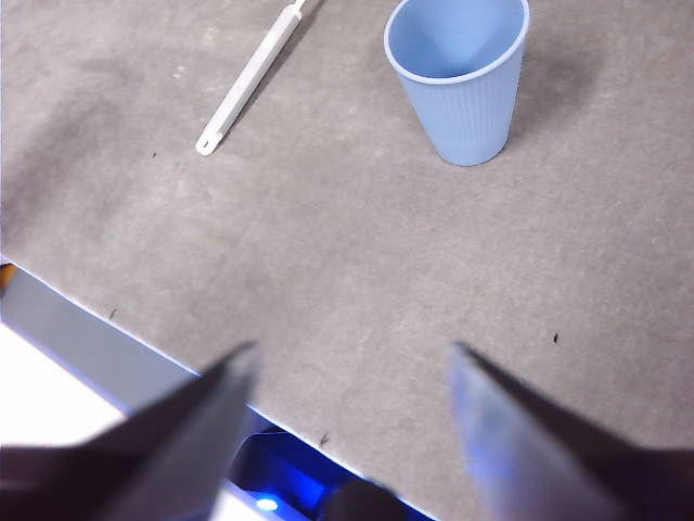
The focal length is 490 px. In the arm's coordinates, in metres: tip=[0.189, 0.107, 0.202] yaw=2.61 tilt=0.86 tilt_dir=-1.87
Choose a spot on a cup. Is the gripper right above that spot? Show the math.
Cup: at (453, 51)
Going straight down, the gripper lands at: (435, 437)
Error right in the picture: about 0.036 m
Error up in the picture: about 0.244 m
Picture right, in the arm's axes = (cos(yaw), sin(yaw)) = (cos(2.61), sin(2.61)) = (-0.862, 0.507)
Picture up, in the arm's axes = (-sin(yaw), cos(yaw)) = (-0.507, -0.862)
Move = error right * picture right + error up * picture up = 0.036 * (-0.862, 0.507) + 0.244 * (-0.507, -0.862) = (-0.155, -0.192) m
New position = tip + move = (0.189, 0.107) + (-0.155, -0.192) = (0.034, -0.085) m
Length of the move = sqrt((-0.155)^2 + (-0.192)^2) = 0.247 m
Lined up (within 0.02 m)? 0.247 >= 0.02, so no
